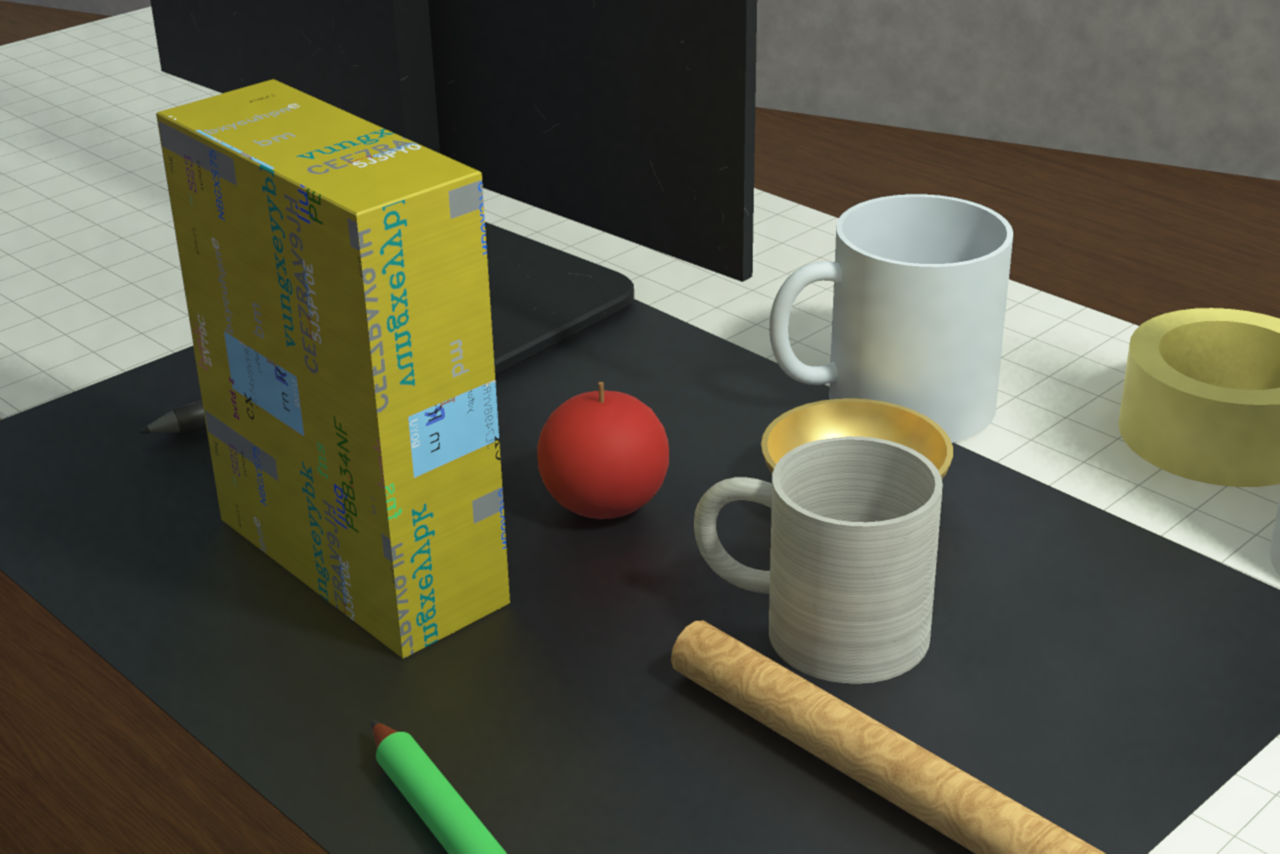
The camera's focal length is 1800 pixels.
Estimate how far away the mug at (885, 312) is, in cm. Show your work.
True size ~ 11.9 cm
Opposite edges: (773, 302), (1003, 324)
Size in pixels = sqrt((1003 - 773)**2 + (324 - 302)**2) = 231 px
Depth = focal length * true size / size in pixels = 1800 * 11.9 / 231 = 92.7 cm
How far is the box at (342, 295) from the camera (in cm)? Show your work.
True size ~ 25.1 cm
Opposite edges: (311, 96), (401, 656)
Size in pixels = sqrt((401 - 311)**2 + (656 - 96)**2) = 567 px
Depth = focal length * true size / size in pixels = 1800 * 25.1 / 567 = 79.7 cm
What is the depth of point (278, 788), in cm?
72.8
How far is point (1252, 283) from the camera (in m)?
2.725
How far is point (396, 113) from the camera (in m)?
1.018
